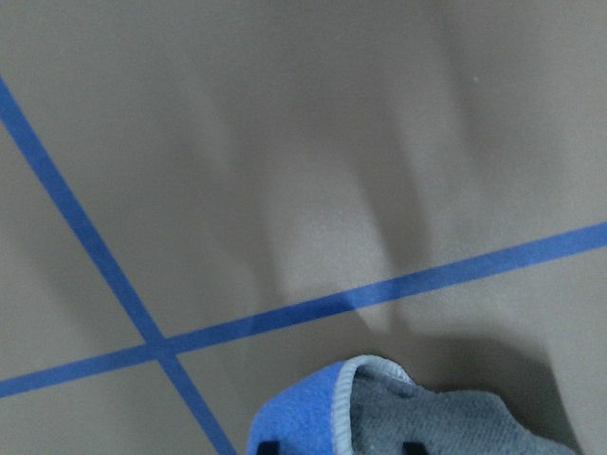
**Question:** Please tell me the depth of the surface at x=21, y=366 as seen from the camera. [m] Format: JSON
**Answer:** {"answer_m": 0.220}

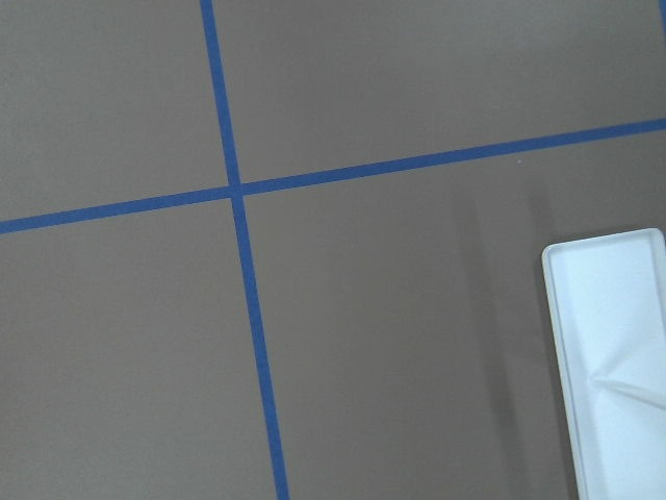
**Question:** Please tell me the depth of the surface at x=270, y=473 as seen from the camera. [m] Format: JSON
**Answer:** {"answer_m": 0.398}

